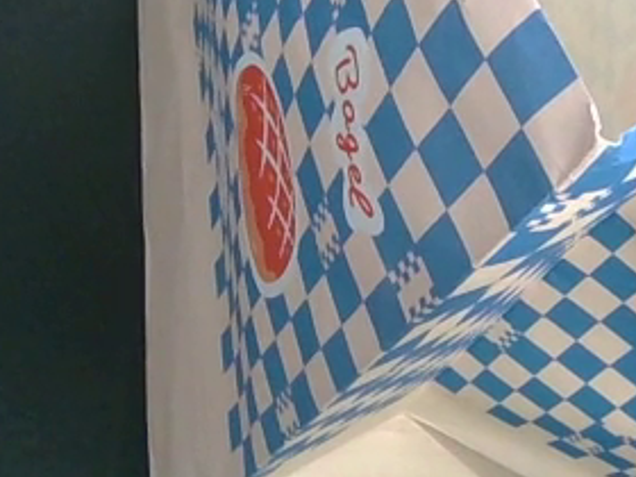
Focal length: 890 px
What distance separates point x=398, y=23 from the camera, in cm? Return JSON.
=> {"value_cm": 15}
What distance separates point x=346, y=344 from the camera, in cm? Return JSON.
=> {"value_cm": 18}
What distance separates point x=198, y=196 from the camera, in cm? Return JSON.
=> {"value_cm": 30}
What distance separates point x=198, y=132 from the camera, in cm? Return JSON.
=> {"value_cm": 31}
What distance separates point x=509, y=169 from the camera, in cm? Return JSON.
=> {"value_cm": 13}
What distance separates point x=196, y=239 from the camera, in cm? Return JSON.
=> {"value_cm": 30}
